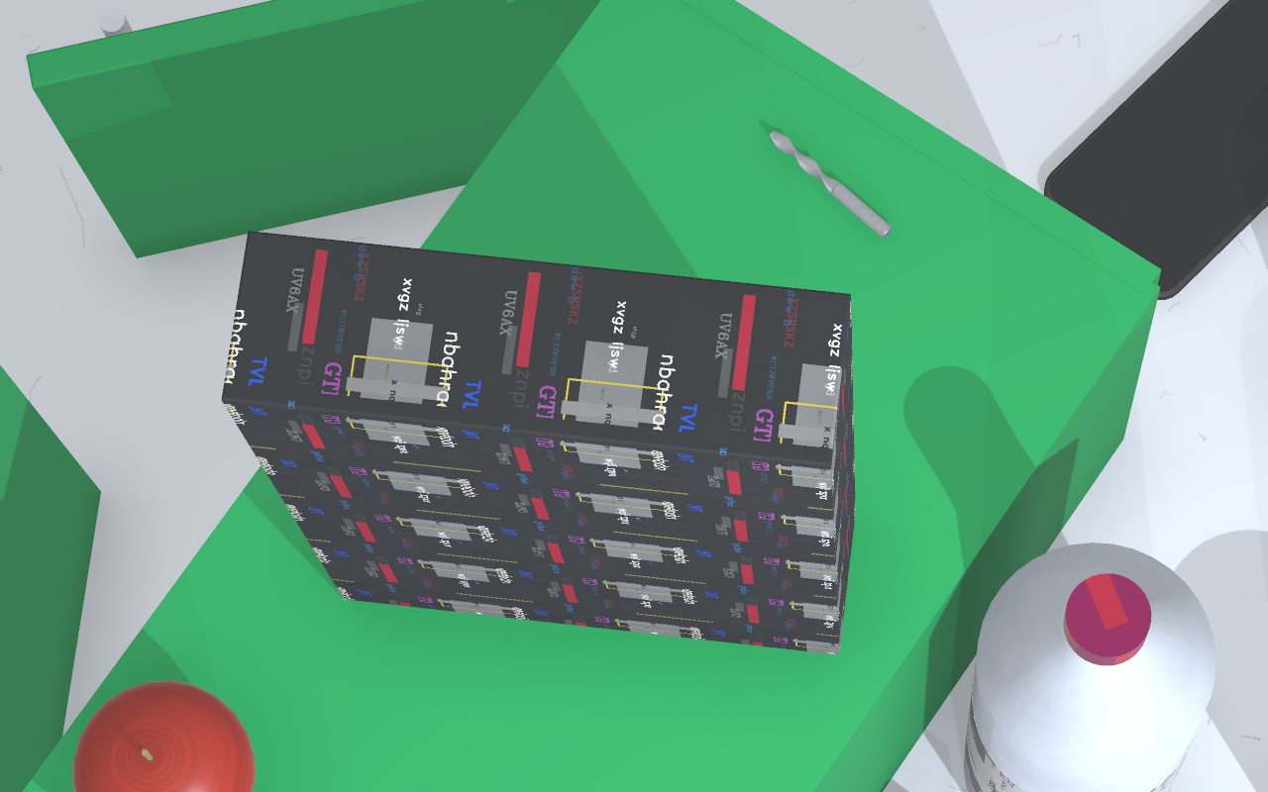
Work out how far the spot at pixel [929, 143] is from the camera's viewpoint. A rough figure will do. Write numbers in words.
one hundred fifty-three centimetres

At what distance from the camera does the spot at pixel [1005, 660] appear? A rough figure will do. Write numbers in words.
one hundred forty-six centimetres

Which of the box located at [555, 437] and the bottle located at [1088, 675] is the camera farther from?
the bottle

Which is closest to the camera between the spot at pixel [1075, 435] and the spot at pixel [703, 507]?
the spot at pixel [703, 507]

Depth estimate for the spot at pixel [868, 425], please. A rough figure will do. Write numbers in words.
one hundred fifty centimetres

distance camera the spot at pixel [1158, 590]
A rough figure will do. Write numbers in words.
one hundred forty-five centimetres

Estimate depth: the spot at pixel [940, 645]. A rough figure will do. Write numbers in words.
one hundred fifty-six centimetres

